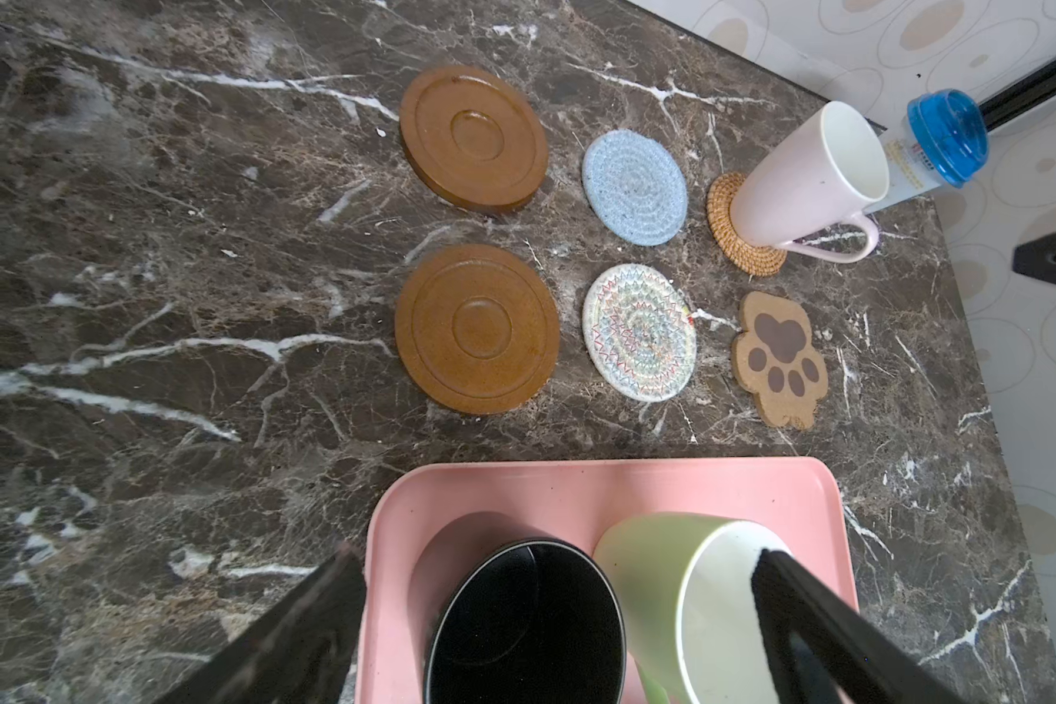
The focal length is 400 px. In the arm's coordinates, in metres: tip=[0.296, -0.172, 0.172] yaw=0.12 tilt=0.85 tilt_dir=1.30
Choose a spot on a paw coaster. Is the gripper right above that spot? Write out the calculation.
Paw coaster: at (778, 364)
Where the gripper would land: (489, 538)
Offset right in the picture ~ 0.288 m
Offset up in the picture ~ 0.117 m
Picture right, in the arm's axes = (cos(yaw), sin(yaw)) = (cos(0.12), sin(0.12)) = (0.993, 0.120)
Picture up, in the arm's axes = (-sin(yaw), cos(yaw)) = (-0.120, 0.993)
Move = offset right * picture right + offset up * picture up = 0.288 * (0.993, 0.120) + 0.117 * (-0.120, 0.993) = (0.272, 0.151) m
New position = tip + move = (0.296, -0.172) + (0.272, 0.151) = (0.568, -0.021) m
Distance to move = sqrt(0.272**2 + 0.151**2) = 0.311 m
Lined up (within 0.02 m)? 0.311 >= 0.02, so no
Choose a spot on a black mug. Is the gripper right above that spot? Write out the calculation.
Black mug: at (515, 617)
Where the gripper would land: (489, 538)
Offset right in the picture ~ 0.039 m
Offset up in the picture ~ -0.050 m
Picture right, in the arm's axes = (cos(yaw), sin(yaw)) = (cos(0.12), sin(0.12)) = (0.993, 0.120)
Picture up, in the arm's axes = (-sin(yaw), cos(yaw)) = (-0.120, 0.993)
Move = offset right * picture right + offset up * picture up = 0.039 * (0.993, 0.120) + (-0.050) * (-0.120, 0.993) = (0.045, -0.045) m
New position = tip + move = (0.296, -0.172) + (0.045, -0.045) = (0.341, -0.217) m
Distance to move = sqrt(0.045**2 + (-0.045)**2) = 0.064 m
Lined up (within 0.02 m)? 0.064 >= 0.02, so no
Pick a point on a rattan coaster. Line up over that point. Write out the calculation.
Rattan coaster: at (755, 258)
Where the gripper would land: (489, 538)
Offset right in the picture ~ 0.275 m
Offset up in the picture ~ 0.217 m
Picture right, in the arm's axes = (cos(yaw), sin(yaw)) = (cos(0.12), sin(0.12)) = (0.993, 0.120)
Picture up, in the arm's axes = (-sin(yaw), cos(yaw)) = (-0.120, 0.993)
Move = offset right * picture right + offset up * picture up = 0.275 * (0.993, 0.120) + 0.217 * (-0.120, 0.993) = (0.247, 0.248) m
New position = tip + move = (0.296, -0.172) + (0.247, 0.248) = (0.543, 0.076) m
Distance to move = sqrt(0.247**2 + 0.248**2) = 0.350 m
Lined up already (within 0.02 m)? 0.350 >= 0.02, so no
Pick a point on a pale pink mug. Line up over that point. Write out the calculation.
Pale pink mug: at (821, 178)
Where the gripper would land: (489, 538)
Offset right in the picture ~ 0.239 m
Offset up in the picture ~ 0.224 m
Picture right, in the arm's axes = (cos(yaw), sin(yaw)) = (cos(0.12), sin(0.12)) = (0.993, 0.120)
Picture up, in the arm's axes = (-sin(yaw), cos(yaw)) = (-0.120, 0.993)
Move = offset right * picture right + offset up * picture up = 0.239 * (0.993, 0.120) + 0.224 * (-0.120, 0.993) = (0.210, 0.251) m
New position = tip + move = (0.296, -0.172) + (0.210, 0.251) = (0.506, 0.079) m
Distance to move = sqrt(0.210**2 + 0.251**2) = 0.327 m
Lined up already (within 0.02 m)? 0.327 >= 0.02, so no
